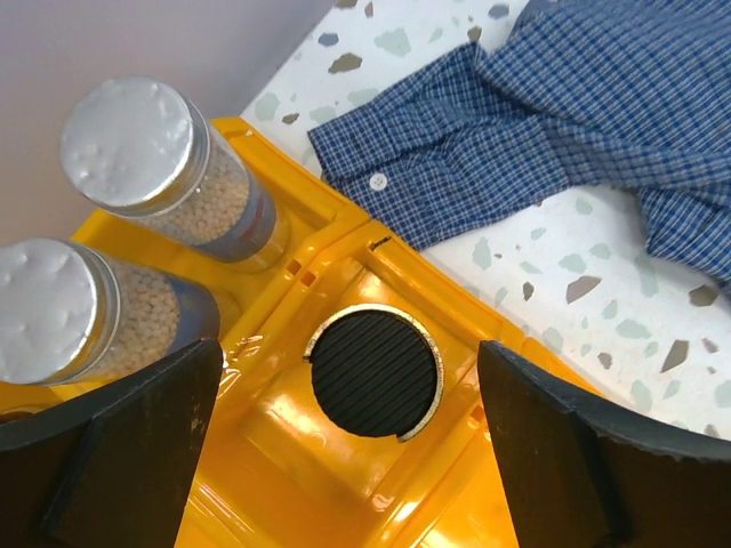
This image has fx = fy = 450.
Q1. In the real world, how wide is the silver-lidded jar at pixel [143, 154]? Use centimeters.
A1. It's about 5.4 cm across.

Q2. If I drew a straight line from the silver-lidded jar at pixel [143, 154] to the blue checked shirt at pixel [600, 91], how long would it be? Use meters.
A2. About 0.258 m.

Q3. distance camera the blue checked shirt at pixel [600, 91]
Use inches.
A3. Somewhere near 10.6 in.

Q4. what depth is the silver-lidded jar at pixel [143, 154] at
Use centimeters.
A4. I'd say 17.4 cm.

